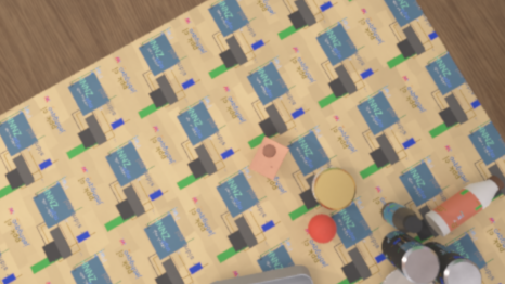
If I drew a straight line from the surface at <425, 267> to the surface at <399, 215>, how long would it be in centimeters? 9.4
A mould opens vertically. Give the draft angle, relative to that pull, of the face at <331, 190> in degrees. 90
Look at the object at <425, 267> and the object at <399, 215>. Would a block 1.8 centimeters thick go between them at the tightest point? No.
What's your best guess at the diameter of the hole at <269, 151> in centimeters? 2.6
